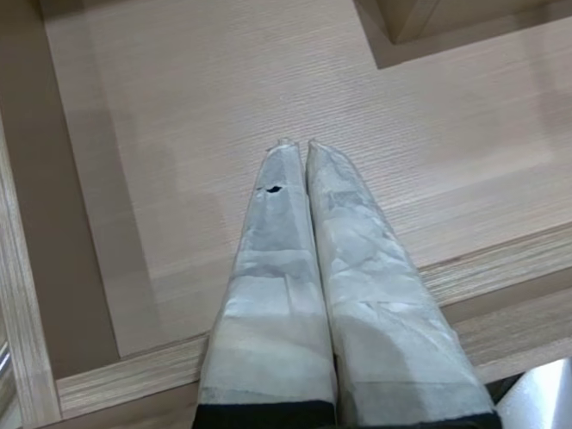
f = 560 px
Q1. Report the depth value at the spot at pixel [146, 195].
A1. Approximately 38.1cm

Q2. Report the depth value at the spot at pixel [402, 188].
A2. Approximately 39.5cm

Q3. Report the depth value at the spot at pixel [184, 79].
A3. Approximately 40.0cm

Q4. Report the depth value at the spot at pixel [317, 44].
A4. Approximately 41.2cm

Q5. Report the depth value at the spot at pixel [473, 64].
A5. Approximately 41.6cm

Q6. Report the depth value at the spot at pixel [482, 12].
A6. Approximately 40.4cm

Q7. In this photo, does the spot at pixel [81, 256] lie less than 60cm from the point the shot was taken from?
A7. Yes

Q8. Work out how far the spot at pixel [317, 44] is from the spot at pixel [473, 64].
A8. Approximately 11.6cm

